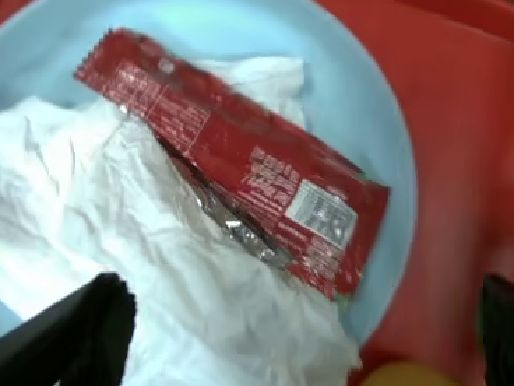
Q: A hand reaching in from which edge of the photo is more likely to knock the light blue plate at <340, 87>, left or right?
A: right
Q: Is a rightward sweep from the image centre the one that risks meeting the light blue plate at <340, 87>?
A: yes
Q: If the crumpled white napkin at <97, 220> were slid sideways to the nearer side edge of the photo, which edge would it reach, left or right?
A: left
